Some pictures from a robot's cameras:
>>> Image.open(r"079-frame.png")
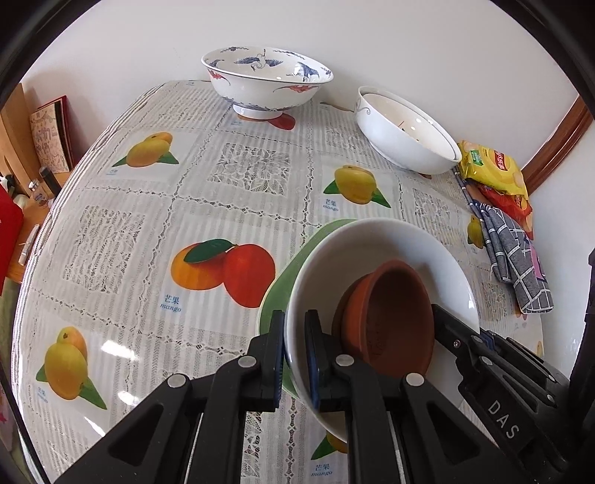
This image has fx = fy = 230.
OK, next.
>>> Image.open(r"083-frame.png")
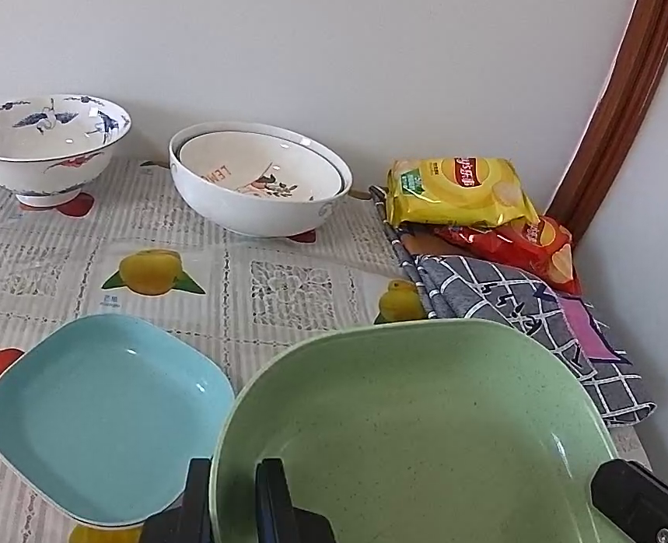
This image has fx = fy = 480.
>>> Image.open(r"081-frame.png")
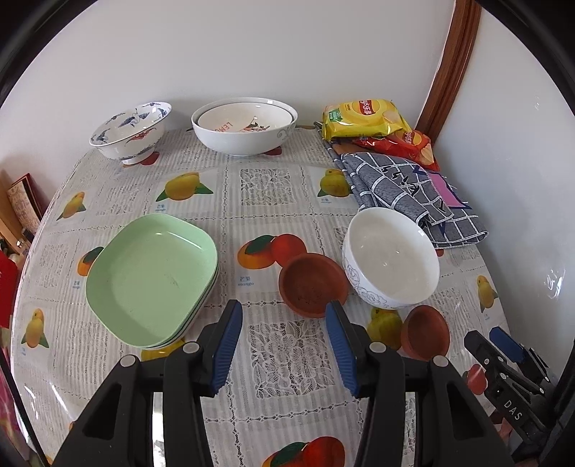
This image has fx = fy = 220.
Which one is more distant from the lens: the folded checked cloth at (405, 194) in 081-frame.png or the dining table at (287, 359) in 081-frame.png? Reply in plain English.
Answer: The folded checked cloth sits farther back.
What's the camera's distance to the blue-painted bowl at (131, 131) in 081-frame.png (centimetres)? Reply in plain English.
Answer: The depth is 35.5 cm.
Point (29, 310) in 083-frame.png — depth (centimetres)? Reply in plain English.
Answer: The camera is 32.7 cm from point (29, 310) in 083-frame.png.
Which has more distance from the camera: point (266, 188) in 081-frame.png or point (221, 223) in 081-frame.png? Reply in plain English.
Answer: Point (266, 188) in 081-frame.png, I'd say.
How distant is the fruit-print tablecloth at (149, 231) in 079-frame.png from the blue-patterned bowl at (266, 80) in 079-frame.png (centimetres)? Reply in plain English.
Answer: About 19.1 cm apart.
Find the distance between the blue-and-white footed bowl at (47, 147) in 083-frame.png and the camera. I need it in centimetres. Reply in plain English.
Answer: 48.1 cm, roughly.
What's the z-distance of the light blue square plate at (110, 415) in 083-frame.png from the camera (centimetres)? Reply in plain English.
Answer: It's about 27.4 cm away.
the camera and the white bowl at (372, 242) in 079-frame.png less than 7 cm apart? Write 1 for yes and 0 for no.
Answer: 0
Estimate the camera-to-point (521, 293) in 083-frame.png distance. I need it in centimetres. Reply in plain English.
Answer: The camera is 49.7 cm from point (521, 293) in 083-frame.png.
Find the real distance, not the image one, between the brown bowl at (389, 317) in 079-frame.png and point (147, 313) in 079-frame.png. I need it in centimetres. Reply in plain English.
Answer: 16.8 cm
